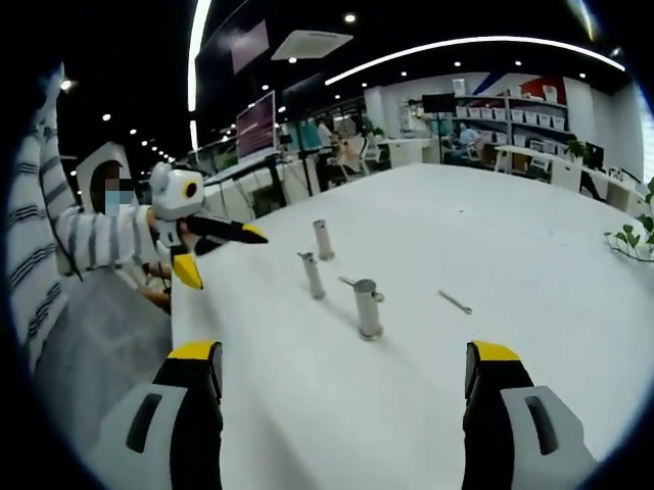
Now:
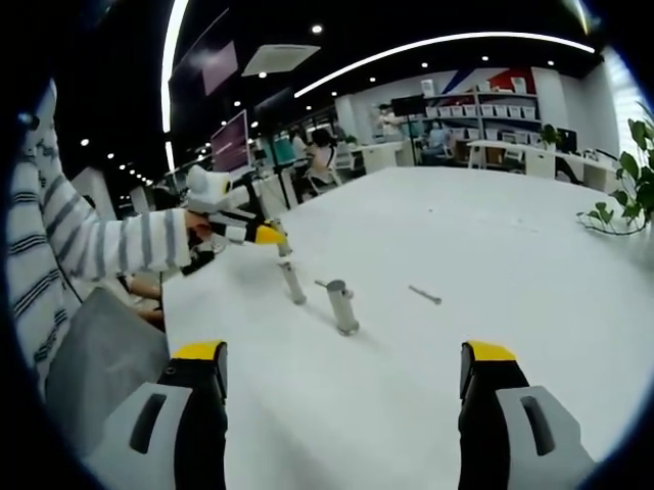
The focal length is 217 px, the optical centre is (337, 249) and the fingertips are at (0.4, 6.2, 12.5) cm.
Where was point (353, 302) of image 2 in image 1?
[380, 306]
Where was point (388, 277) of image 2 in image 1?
[417, 279]
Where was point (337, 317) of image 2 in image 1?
[361, 320]
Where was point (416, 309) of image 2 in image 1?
[445, 317]
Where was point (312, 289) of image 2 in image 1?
[334, 285]
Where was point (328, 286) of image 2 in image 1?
[355, 285]
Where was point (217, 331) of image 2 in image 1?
[226, 320]
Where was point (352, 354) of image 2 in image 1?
[372, 360]
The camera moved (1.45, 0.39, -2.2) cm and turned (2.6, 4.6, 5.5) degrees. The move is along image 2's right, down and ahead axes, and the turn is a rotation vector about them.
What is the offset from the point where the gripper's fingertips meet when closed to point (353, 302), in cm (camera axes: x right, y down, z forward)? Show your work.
Same point in image 1: (380, 306)
Lens distortion: too large to triangulate
Estimated depth: about 27.3 cm
Right of the camera = (x - centre x) * depth / focal length = (353 - 337) * 27.3 / 217 = 2.0 cm
Down from the camera = (y - centre y) * depth / focal length = (302 - 249) * 27.3 / 217 = 6.7 cm
Offset = (right, down, depth) - fingertips = (2.0, 6.7, 27.3) - (0.4, 6.2, 12.5) = (1.6, 0.5, 14.8) cm
Between the fingers? no
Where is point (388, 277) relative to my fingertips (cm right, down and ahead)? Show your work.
Same point in image 1: (417, 279)
Lens distortion: too large to triangulate
Estimated depth: about 30.2 cm
Right of the camera: about 7.4 cm
Down from the camera: about 3.9 cm
Offset = (right, down, depth) - fingertips = (7.4, 3.9, 30.2) - (0.4, 6.2, 12.5) = (7.0, -2.3, 17.7) cm
Between the fingers? no
